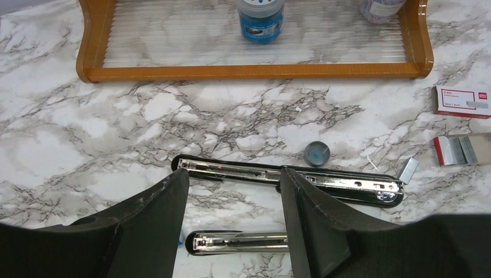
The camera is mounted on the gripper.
Judging by the image, how wide do you think the small round cap is? In cm, please. Number only.
Answer:
3.4
How much is the distance from the stapler at [324, 180] to the small round cap at [317, 153]? In cm, please. Number only.
Answer:
4.5
How far are the red-and-white box at [466, 102] and the blue-capped bottle at [260, 17] from each other? In cm, please. Number only.
Answer:
29.9
